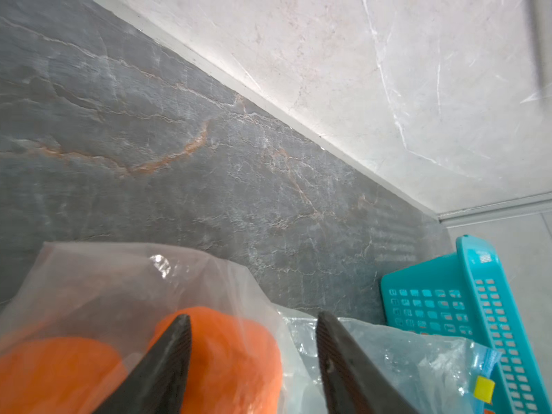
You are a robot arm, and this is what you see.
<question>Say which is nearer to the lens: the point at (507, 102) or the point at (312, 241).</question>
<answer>The point at (312, 241).</answer>
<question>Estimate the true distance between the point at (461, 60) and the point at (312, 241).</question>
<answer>245 millimeters.</answer>
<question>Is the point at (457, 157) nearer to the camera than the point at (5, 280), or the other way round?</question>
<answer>The point at (5, 280).</answer>
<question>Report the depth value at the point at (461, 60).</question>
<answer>267 millimeters.</answer>
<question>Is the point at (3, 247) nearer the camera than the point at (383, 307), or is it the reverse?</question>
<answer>The point at (3, 247).</answer>
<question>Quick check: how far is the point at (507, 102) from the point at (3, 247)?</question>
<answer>506 millimeters.</answer>
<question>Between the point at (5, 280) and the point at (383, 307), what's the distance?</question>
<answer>367 millimeters.</answer>
